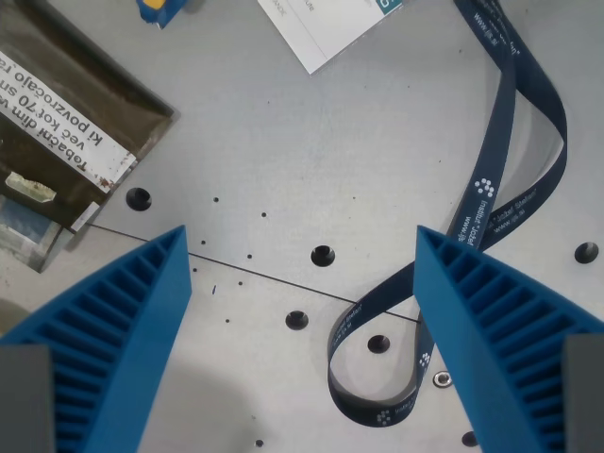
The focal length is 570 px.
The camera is 38.1 cm above the table.
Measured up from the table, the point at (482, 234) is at 1.5 cm.
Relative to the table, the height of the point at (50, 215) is 2.2 cm.
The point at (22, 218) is 2.8 cm above the table.
